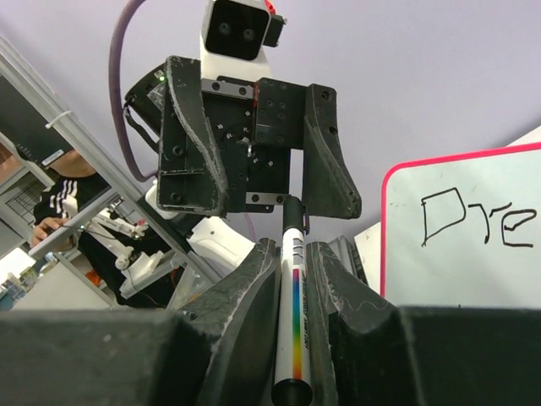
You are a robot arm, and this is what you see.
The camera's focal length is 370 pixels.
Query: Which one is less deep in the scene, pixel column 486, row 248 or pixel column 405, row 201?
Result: pixel column 486, row 248
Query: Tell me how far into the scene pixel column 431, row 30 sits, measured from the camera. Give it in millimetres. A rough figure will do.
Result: 626
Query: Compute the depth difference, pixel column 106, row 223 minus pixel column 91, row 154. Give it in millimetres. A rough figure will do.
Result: 656
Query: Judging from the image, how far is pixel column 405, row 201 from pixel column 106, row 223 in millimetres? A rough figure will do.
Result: 1260
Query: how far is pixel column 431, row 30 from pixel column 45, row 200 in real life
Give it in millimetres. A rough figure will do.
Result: 1386
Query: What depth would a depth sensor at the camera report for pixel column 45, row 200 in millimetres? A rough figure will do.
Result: 1405
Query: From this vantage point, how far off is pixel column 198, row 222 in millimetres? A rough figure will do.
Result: 629
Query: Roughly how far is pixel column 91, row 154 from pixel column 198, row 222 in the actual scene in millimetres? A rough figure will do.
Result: 270
